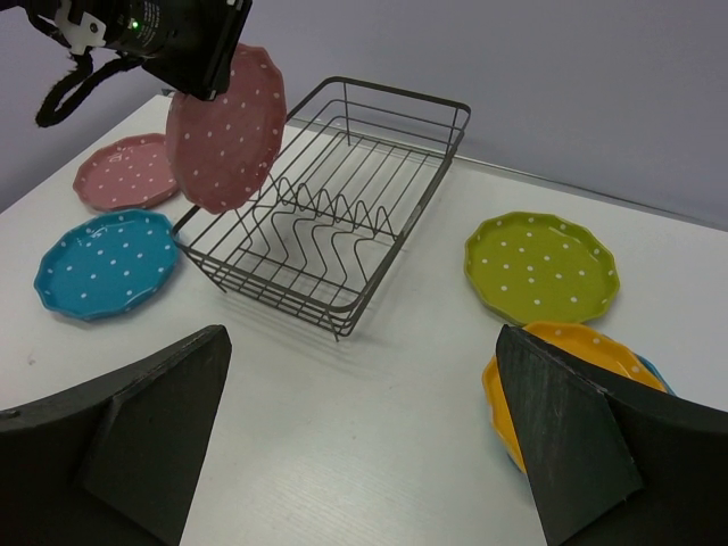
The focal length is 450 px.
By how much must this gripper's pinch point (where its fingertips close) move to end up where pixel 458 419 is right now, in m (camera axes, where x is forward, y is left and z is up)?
(0.330, -0.106, -0.138)

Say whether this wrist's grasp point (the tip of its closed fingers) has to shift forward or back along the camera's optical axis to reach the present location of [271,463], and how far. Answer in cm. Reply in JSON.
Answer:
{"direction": "forward", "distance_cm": 31.3}

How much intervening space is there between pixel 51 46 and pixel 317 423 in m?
0.788

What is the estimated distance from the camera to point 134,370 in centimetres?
10.0

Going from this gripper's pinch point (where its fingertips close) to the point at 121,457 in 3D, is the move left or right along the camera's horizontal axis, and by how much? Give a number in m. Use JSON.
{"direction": "left", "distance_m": 0.046}

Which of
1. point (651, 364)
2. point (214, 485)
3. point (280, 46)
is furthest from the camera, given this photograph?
point (280, 46)

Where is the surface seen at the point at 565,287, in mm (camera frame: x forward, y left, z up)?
(567, -262, -20)

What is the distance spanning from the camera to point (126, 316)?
0.588 m

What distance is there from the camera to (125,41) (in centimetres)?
29.5

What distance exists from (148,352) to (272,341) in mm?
155

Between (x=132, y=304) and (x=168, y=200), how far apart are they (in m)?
0.214

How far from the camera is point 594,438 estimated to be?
0.084m

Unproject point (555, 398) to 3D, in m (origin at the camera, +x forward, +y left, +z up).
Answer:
(0.101, -0.045, -0.029)

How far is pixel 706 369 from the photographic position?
0.496m

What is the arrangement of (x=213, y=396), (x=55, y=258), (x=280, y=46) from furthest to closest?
(x=280, y=46) → (x=55, y=258) → (x=213, y=396)

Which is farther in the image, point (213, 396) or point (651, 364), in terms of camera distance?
point (651, 364)

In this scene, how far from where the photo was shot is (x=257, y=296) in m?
0.596

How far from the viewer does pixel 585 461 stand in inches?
3.46

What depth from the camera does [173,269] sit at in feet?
2.084

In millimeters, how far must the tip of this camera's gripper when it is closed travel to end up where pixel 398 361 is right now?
390

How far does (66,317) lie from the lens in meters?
0.593

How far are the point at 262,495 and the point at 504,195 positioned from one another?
53.1 cm

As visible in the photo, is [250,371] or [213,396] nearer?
[213,396]

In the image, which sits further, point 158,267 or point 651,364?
point 158,267

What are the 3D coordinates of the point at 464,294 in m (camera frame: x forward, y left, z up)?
(0.580, -0.135, -0.029)

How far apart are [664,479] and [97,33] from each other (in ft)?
1.144

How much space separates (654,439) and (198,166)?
500 millimetres
